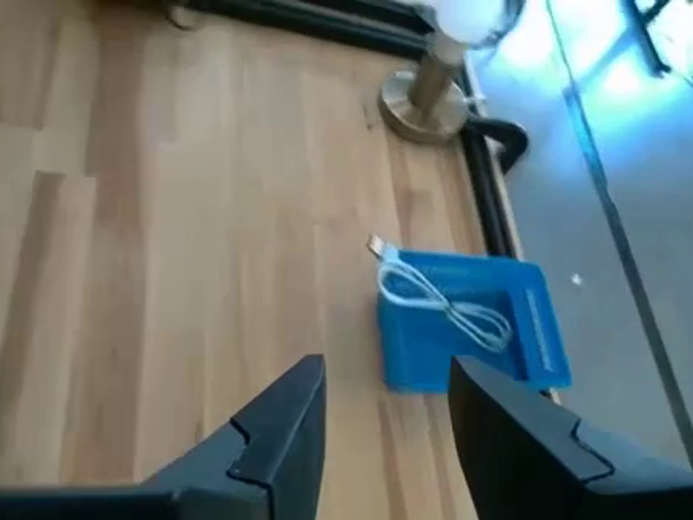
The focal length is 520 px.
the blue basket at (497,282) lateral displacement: 13 cm right
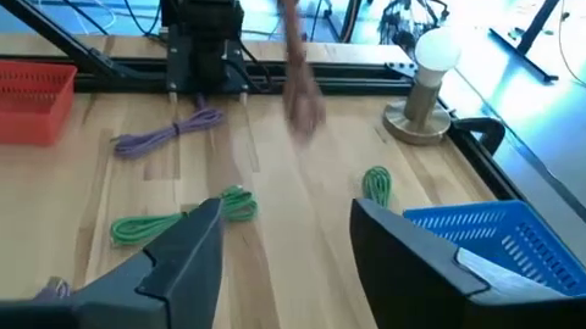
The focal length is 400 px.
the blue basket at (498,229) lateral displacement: 26 cm right
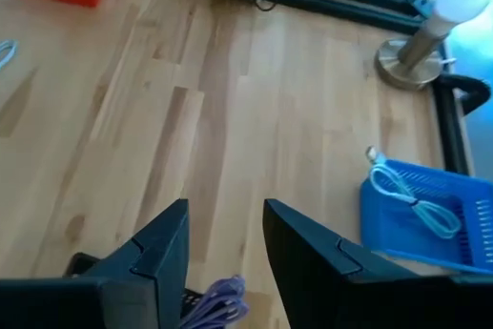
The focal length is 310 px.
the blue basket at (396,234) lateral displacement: 24 cm right
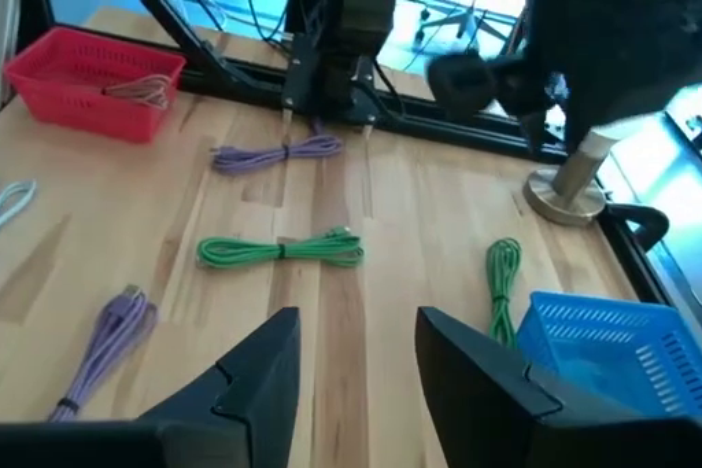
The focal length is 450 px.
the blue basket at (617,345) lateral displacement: 28 cm right
